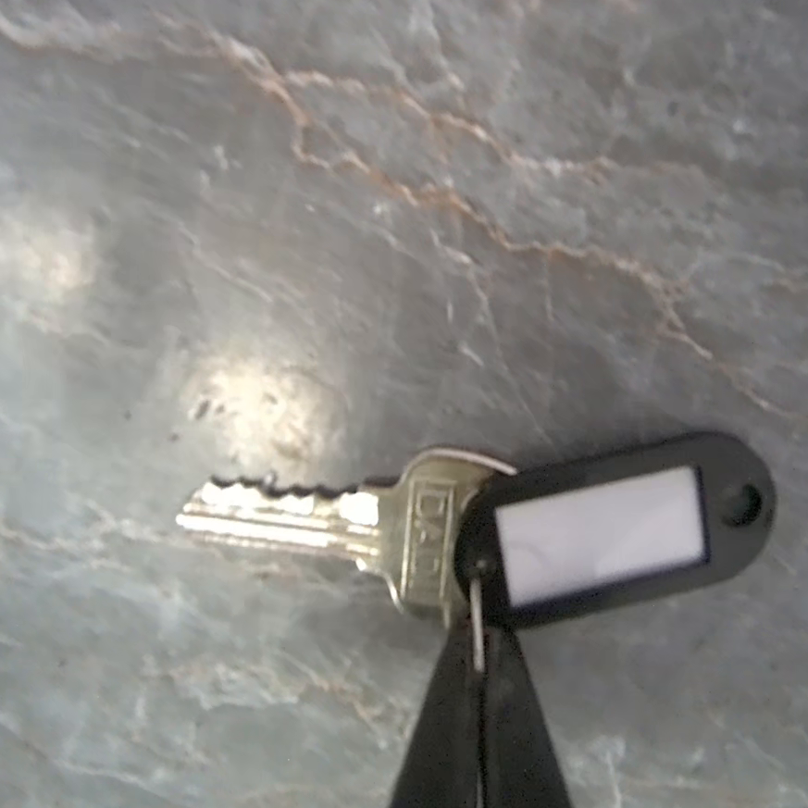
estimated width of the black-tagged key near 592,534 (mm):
22
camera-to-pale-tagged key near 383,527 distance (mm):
96
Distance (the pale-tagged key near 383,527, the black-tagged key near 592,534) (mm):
32
